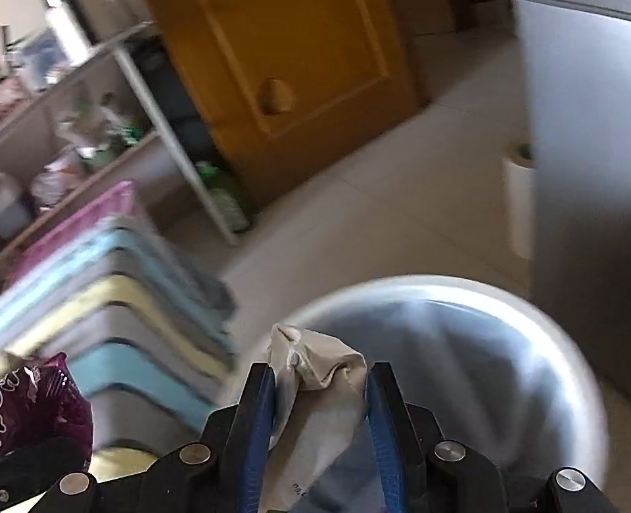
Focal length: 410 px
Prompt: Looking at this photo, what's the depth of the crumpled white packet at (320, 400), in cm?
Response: 11 centimetres

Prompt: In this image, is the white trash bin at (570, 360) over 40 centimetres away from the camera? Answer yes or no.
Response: No

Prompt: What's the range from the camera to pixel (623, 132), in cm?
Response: 32 centimetres

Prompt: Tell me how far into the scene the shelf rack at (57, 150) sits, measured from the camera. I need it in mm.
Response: 1202 millimetres

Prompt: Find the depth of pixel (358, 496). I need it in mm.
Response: 314 millimetres

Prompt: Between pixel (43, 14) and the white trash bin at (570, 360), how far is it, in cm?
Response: 142 centimetres

